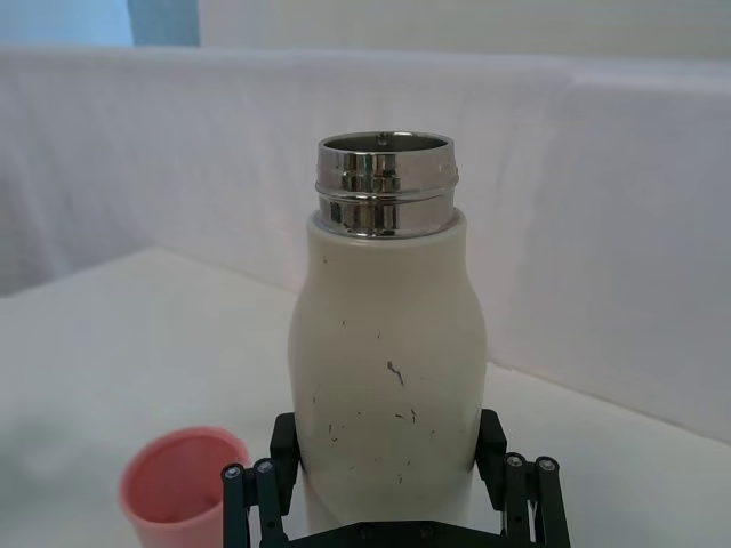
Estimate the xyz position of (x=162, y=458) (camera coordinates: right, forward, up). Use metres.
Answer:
(-0.123, 0.266, -0.106)

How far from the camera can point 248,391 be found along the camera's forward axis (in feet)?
1.431

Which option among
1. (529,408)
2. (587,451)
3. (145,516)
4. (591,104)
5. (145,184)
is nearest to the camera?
(145,516)

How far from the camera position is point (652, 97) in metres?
0.325

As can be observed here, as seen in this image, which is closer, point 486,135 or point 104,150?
point 486,135

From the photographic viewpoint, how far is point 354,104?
452mm

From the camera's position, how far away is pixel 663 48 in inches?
13.13

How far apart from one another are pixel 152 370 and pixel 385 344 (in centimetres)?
41.4

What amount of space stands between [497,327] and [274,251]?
303mm

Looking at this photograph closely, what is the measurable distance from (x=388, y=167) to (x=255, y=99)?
46.5 cm

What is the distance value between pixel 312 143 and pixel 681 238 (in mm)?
360

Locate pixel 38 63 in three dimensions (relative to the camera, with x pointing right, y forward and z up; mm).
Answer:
(-525, 708, 346)

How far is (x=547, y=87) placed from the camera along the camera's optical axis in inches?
14.08

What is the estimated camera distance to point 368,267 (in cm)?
11.6

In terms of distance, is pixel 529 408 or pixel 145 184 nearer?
pixel 529 408

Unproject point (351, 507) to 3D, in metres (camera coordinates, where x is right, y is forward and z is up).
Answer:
(-0.006, 0.145, -0.073)

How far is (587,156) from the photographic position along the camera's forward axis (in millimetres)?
360

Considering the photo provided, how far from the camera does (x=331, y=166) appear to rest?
0.115 metres

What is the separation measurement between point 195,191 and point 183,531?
50.6 centimetres

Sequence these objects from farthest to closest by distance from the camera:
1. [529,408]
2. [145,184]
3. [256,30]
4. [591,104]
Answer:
1. [145,184]
2. [256,30]
3. [529,408]
4. [591,104]

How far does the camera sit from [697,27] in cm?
32.3

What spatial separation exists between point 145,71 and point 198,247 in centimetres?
24.7

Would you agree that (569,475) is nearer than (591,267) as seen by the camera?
Yes
